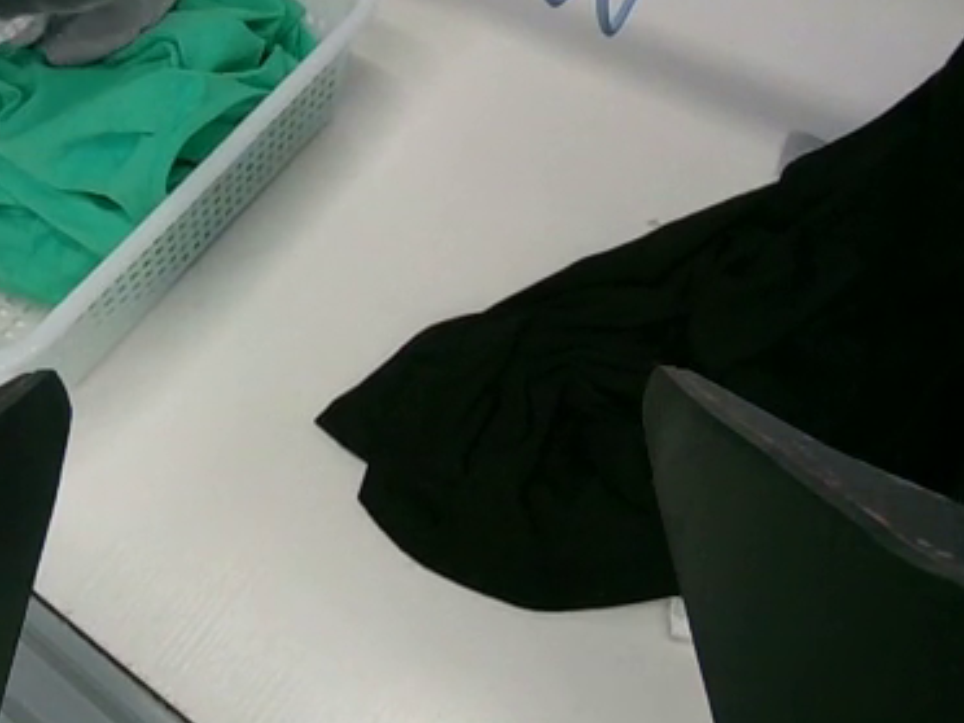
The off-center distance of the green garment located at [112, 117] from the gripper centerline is 135 millimetres to the left.
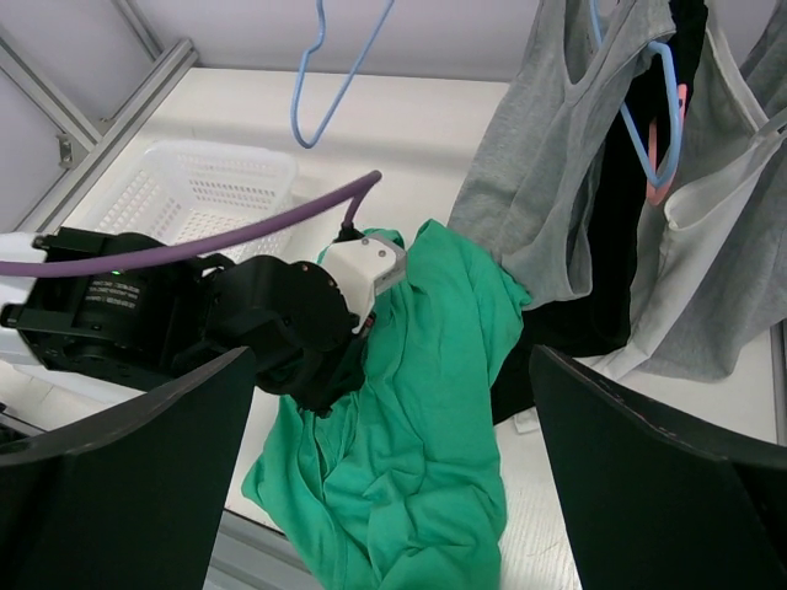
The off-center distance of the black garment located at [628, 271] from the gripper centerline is 188 millimetres to the right.
